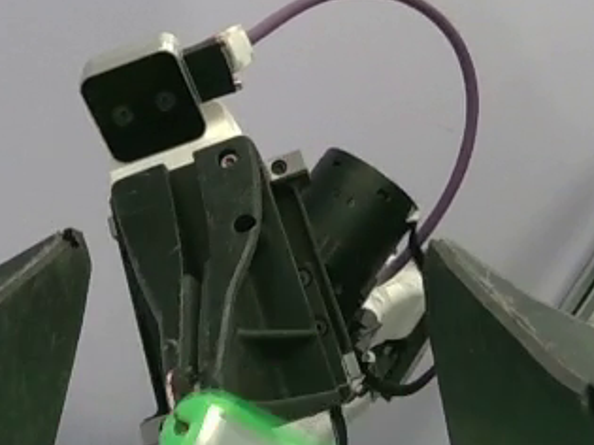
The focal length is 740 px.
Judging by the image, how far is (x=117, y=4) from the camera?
0.83 meters

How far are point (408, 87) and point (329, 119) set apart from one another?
9.5 centimetres

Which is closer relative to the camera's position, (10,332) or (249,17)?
(10,332)

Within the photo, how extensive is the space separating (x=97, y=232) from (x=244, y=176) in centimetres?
65.5

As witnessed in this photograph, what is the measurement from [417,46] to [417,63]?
19mm

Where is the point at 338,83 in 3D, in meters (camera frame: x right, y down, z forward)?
(0.047, -0.157, 0.830)

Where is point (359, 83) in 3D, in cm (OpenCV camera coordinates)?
(7.0, -15.6, 82.9)

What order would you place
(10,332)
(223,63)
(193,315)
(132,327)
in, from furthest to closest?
(132,327) → (223,63) → (193,315) → (10,332)

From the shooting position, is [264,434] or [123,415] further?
[123,415]

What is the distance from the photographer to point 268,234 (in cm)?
26.6

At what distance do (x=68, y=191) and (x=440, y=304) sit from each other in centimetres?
79.7

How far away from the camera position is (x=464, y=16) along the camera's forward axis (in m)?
0.81

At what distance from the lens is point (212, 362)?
0.21 metres

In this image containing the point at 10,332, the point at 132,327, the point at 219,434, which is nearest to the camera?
the point at 10,332

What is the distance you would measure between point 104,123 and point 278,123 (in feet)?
1.81

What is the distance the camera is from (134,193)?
0.892 feet

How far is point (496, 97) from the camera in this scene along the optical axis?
823 millimetres

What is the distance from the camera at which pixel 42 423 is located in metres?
0.13

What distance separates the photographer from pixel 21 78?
854 millimetres

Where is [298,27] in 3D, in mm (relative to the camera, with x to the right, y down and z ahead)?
(2, -220, 822)

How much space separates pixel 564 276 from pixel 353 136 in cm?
28.5

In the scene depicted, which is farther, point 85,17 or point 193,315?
point 85,17

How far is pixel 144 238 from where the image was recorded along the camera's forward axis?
0.850 ft
